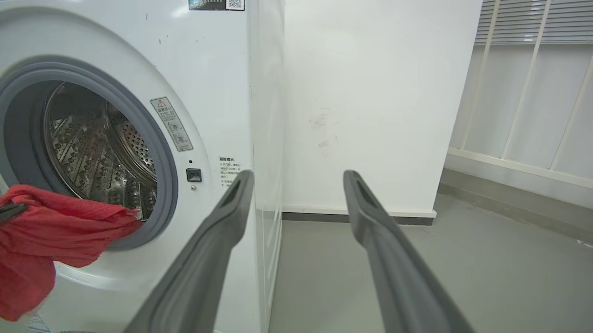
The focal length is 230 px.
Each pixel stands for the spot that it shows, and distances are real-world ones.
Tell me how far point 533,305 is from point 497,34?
49.40 inches

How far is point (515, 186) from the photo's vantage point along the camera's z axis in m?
1.287

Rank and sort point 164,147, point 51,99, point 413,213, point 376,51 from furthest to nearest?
point 413,213 → point 376,51 → point 51,99 → point 164,147

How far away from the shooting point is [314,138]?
0.956m

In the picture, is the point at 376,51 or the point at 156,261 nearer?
the point at 156,261

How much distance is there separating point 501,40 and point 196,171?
1589 mm

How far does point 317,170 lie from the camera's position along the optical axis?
1.003 m

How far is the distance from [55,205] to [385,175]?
0.997 metres

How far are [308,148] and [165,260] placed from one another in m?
0.673

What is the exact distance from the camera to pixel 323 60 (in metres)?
0.854

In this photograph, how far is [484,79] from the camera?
1.228 m

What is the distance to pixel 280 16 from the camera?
0.560m

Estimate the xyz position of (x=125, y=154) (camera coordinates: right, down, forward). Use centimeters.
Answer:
(-57.5, -3.3, 75.9)

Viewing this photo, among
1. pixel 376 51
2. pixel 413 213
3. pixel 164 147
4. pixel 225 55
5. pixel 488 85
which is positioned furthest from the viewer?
pixel 488 85

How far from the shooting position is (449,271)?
801 mm

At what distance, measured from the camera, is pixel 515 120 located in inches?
46.12

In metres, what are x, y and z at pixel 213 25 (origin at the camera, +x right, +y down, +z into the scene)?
(-0.098, -0.165, 0.268)

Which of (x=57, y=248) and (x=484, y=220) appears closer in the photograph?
(x=57, y=248)

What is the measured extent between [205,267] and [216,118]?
0.877 ft

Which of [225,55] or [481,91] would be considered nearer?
[225,55]

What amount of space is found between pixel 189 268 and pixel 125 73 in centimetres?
35.3

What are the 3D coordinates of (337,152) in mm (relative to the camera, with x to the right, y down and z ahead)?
(174, -50, 969)

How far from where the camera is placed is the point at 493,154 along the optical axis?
50.74 inches
